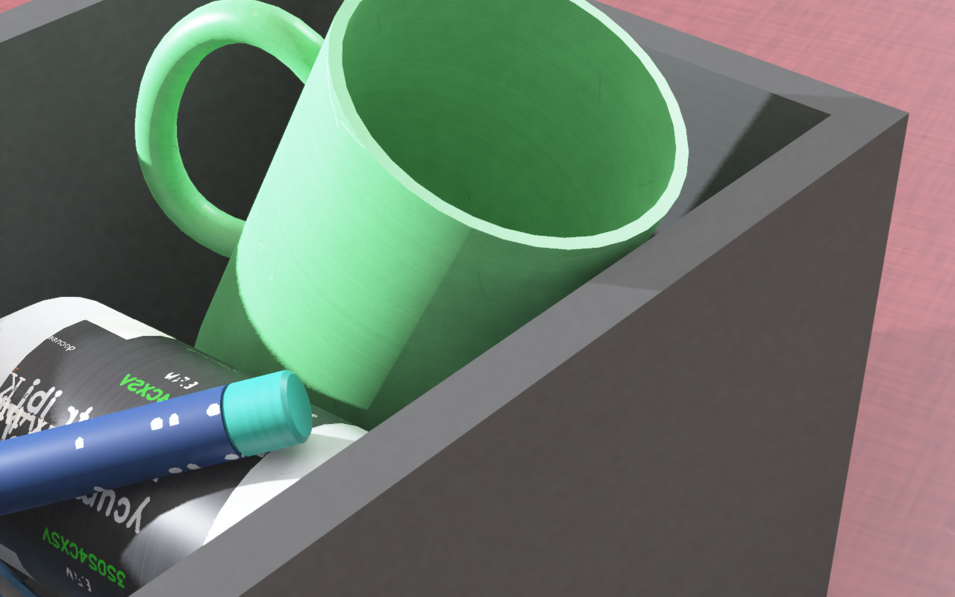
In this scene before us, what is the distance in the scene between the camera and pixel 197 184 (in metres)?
0.548

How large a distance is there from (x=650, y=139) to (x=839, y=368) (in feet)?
0.288

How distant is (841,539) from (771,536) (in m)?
0.104

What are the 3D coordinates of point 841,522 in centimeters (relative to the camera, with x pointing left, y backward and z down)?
(-11.3, -59.0, 6.9)

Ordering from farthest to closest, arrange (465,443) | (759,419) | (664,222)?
(664,222) > (759,419) > (465,443)

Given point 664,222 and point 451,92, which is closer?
point 451,92

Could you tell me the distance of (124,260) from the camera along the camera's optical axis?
536mm

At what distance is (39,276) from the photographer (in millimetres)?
512

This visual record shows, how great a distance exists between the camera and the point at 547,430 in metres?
0.369

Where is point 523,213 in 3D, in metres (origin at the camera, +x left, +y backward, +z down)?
(-0.012, -0.480, -0.021)

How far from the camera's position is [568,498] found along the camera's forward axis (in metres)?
0.388

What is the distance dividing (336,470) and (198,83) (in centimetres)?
22.4

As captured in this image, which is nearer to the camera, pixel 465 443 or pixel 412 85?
pixel 465 443

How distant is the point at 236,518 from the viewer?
37.4 cm

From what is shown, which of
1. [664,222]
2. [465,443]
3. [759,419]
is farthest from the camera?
[664,222]

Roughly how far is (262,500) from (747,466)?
134mm

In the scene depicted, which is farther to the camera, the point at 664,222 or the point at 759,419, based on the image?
the point at 664,222

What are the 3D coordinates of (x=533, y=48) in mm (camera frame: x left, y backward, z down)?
(-13, -449, -59)

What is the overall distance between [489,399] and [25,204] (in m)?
0.193

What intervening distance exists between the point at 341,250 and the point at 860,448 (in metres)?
0.273

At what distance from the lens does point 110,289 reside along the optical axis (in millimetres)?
536

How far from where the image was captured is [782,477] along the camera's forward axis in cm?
47.6

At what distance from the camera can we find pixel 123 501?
0.389 metres
